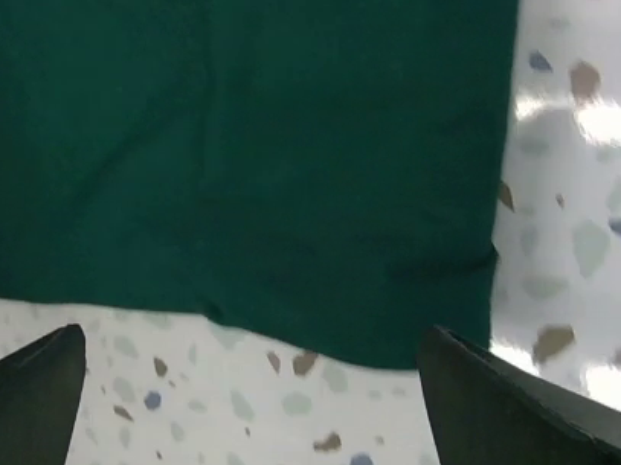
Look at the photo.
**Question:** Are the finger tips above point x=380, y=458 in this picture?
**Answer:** yes

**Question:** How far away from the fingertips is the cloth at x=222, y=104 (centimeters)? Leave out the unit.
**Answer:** 16.3

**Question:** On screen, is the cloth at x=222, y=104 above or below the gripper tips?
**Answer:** above

